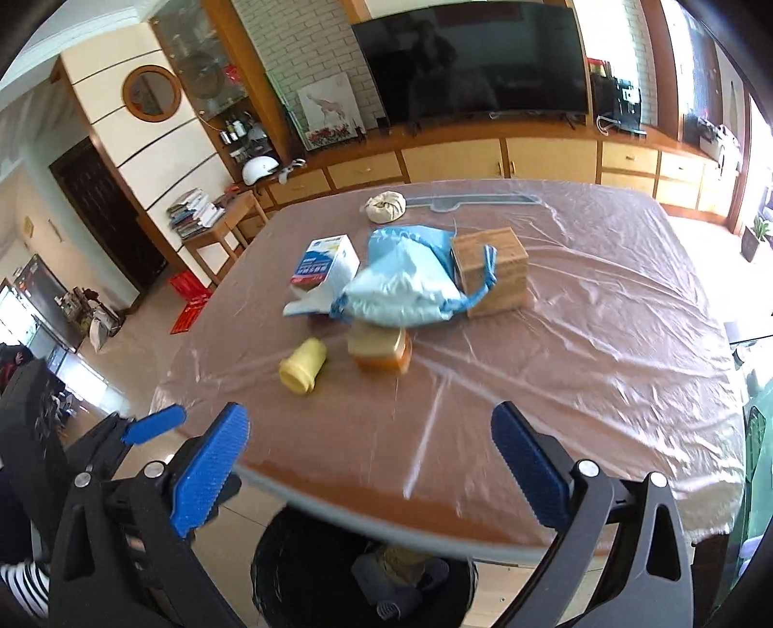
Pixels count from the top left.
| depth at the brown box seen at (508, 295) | 23.8 centimetres |
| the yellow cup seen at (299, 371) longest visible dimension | 5.4 centimetres |
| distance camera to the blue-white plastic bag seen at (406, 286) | 21.0 centimetres |
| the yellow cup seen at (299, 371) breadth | 2.9 centimetres |
